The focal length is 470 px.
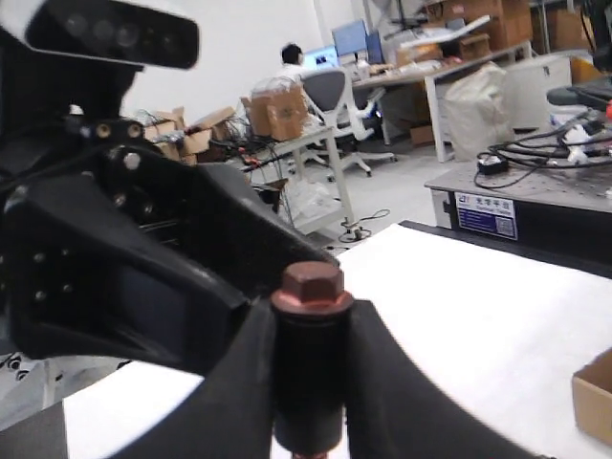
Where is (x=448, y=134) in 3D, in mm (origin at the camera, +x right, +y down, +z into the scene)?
(1044, -565, 3558)

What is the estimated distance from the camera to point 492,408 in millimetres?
429

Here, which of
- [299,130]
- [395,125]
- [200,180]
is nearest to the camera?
[200,180]

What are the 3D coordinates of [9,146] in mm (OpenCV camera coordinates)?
(-115, -23, 179)

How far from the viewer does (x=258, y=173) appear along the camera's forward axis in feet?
9.683

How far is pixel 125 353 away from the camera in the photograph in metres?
0.148

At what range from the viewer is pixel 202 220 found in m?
0.163

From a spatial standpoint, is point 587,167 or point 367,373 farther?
point 587,167

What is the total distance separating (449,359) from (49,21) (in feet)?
1.559

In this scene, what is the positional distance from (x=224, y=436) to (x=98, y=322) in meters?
0.106

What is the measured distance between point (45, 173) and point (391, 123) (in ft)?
14.106

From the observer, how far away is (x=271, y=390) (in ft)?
0.271

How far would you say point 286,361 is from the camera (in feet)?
0.338

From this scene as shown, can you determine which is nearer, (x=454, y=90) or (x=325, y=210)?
(x=325, y=210)

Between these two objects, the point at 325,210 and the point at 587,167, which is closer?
the point at 587,167

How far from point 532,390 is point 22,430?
23.60 inches

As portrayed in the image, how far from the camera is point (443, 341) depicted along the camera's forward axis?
534mm

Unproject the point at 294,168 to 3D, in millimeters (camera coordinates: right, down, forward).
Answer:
(-114, -271, 3171)

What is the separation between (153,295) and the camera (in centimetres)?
14.0

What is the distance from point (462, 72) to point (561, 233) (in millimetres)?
3182

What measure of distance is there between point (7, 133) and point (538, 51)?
14.454ft

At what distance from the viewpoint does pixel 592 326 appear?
0.492m

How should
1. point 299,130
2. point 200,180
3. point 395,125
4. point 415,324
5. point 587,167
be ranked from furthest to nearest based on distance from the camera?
point 395,125, point 299,130, point 587,167, point 415,324, point 200,180
